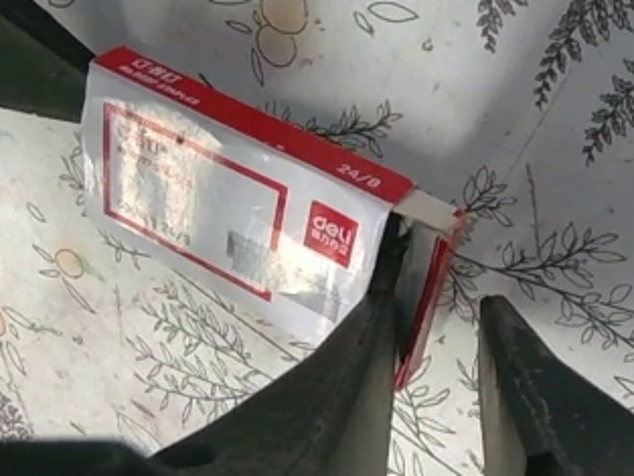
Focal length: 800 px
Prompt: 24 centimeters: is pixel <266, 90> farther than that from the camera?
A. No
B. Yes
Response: A

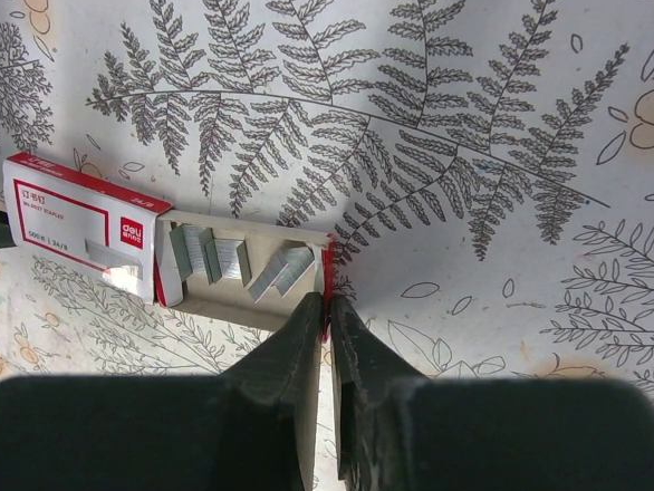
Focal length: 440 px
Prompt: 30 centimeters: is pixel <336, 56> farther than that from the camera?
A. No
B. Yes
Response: A

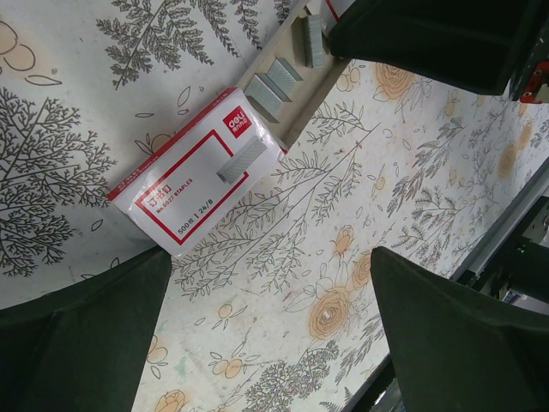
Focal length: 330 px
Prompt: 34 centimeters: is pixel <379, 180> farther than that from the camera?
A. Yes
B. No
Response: B

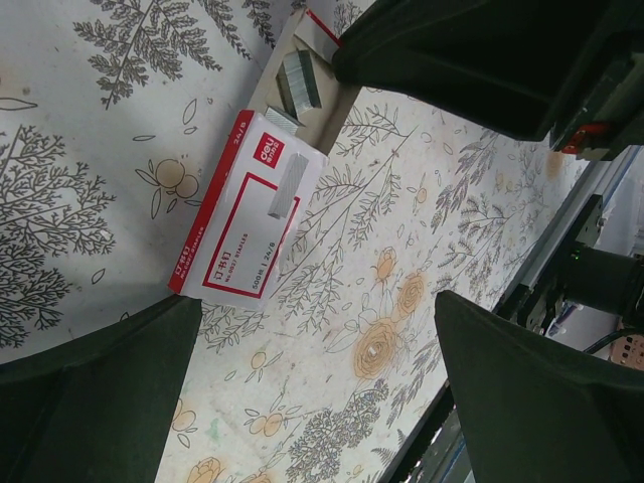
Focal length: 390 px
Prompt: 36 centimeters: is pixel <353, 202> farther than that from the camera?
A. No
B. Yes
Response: A

